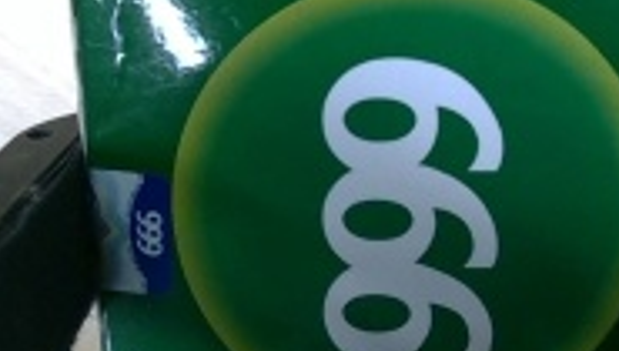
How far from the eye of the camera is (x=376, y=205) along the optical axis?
0.263 ft

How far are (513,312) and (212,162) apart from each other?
38mm

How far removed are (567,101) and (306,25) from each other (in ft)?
0.094

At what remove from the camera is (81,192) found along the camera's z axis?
0.276ft

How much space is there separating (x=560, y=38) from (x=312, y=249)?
35 mm

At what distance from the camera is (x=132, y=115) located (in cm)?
8.1

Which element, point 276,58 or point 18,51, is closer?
point 276,58

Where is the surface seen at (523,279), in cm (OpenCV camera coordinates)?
(2.4, 1.1, 8.2)

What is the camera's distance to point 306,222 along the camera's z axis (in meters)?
0.081

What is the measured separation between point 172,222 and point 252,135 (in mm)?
14

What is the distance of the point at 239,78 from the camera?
0.255ft

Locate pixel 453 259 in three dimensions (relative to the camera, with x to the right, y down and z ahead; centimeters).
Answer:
(1.6, 0.9, 8.1)

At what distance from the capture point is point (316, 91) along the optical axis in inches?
3.03

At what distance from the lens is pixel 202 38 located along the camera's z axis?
77 mm

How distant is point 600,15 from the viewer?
72 millimetres

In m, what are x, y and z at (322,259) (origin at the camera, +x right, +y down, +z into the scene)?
(0.002, 0.009, 0.083)

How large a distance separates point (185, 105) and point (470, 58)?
3.1 cm

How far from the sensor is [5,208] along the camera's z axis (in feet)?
0.235

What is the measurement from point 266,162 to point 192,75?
0.012 metres

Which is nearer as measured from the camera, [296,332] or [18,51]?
[296,332]
